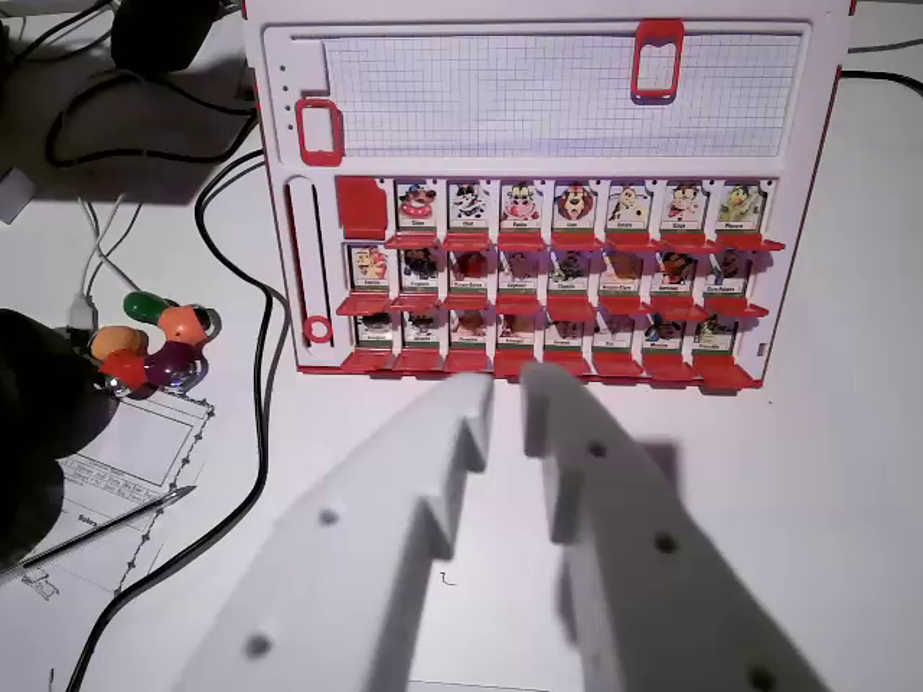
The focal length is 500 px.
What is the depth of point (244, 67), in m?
0.47
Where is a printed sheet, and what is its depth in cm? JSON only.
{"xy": [130, 462], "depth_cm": 32.8}
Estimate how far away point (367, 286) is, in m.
0.32
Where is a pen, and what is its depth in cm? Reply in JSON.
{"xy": [110, 526], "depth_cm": 31.2}
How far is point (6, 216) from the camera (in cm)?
40.3
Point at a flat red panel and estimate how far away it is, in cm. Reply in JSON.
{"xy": [361, 206], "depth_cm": 29.3}
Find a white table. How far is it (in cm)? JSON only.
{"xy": [853, 476], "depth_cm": 30.3}
